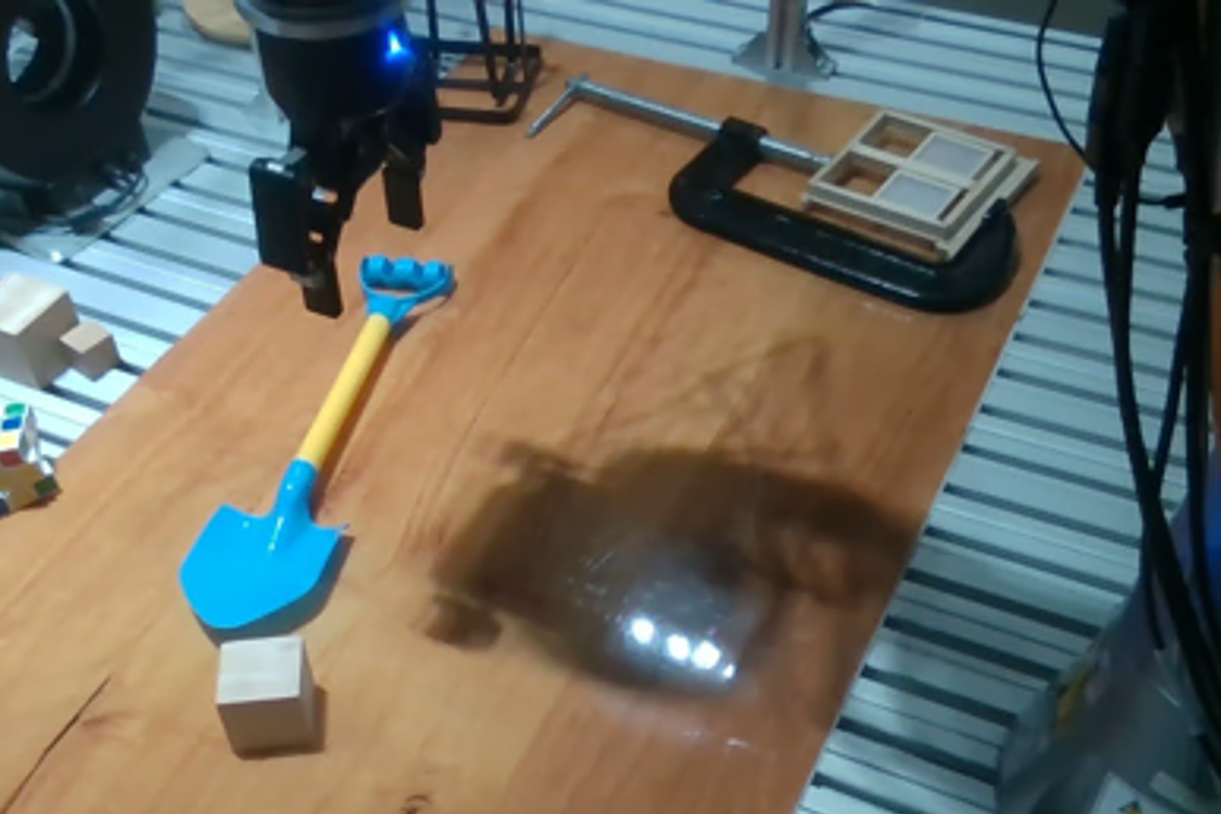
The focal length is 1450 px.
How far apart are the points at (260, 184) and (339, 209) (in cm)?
4.6
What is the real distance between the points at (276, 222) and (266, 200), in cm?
1.2
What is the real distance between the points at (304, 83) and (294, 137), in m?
0.03
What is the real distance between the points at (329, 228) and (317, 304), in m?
0.05
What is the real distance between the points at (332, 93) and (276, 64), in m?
0.03
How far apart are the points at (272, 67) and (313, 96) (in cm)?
2.5
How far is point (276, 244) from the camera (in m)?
0.76
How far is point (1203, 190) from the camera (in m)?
0.52
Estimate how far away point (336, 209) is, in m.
0.76
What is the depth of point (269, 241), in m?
0.75
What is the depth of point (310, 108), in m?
0.72
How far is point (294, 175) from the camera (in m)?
0.72
